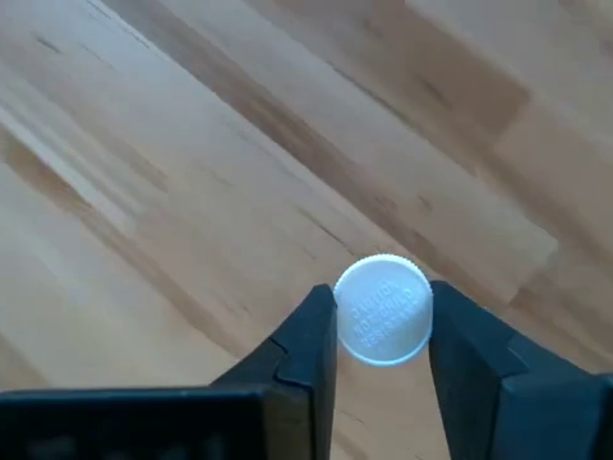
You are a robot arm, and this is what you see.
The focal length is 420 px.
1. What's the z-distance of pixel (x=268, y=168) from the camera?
0.205 m
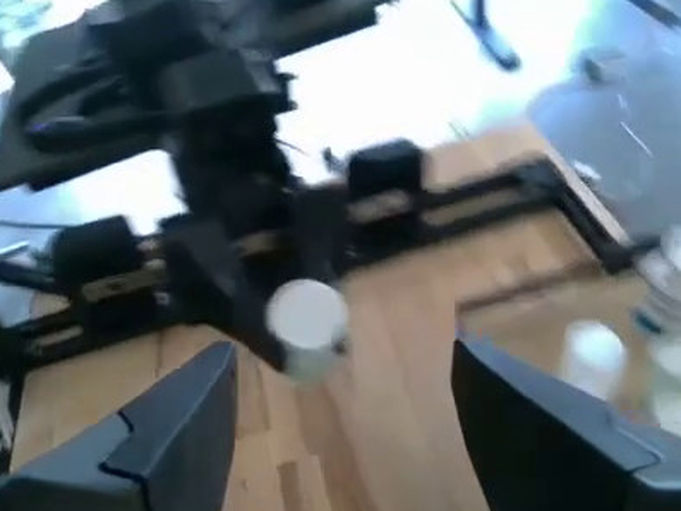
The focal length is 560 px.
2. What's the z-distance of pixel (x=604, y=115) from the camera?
2.126 m
